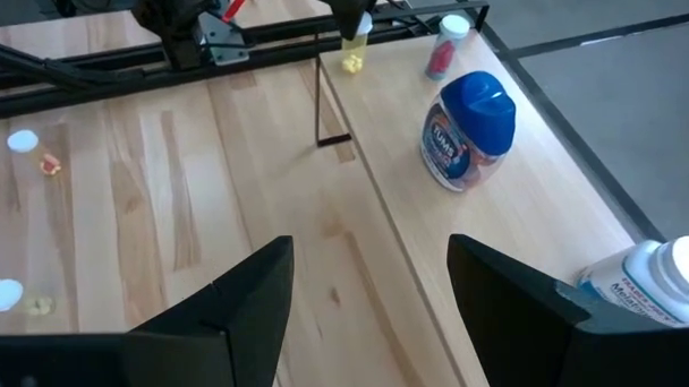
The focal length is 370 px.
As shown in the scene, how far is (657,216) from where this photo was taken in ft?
4.916

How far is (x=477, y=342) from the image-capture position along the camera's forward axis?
9.0cm

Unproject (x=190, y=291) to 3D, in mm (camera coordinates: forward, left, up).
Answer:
(403, 168, -107)

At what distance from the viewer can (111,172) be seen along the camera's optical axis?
463mm

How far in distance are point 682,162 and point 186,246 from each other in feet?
6.981

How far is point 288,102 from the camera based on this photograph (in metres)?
0.545

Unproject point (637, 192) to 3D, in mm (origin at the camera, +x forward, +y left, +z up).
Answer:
(1553, -1246, 2)

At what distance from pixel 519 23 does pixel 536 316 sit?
7.979 ft

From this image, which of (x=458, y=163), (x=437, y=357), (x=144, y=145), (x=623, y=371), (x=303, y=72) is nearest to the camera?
(x=623, y=371)

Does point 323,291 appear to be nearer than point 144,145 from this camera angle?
Yes

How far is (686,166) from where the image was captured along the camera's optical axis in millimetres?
1650

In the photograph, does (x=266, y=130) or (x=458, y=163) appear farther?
(x=266, y=130)

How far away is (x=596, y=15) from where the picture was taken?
2.168 metres

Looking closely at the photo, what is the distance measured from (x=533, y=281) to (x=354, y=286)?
1.175ft

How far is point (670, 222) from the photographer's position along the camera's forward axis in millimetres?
1491

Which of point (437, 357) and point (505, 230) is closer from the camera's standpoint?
point (505, 230)

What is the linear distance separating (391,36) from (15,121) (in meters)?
0.556

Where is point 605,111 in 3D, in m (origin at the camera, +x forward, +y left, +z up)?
(1.781, -1.273, 0.400)

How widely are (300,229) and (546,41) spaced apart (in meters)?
2.140

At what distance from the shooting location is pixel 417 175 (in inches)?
12.95

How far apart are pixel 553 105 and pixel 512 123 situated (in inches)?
70.66

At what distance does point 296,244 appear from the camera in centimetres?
44.0

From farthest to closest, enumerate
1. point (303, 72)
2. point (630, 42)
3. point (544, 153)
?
point (630, 42)
point (303, 72)
point (544, 153)
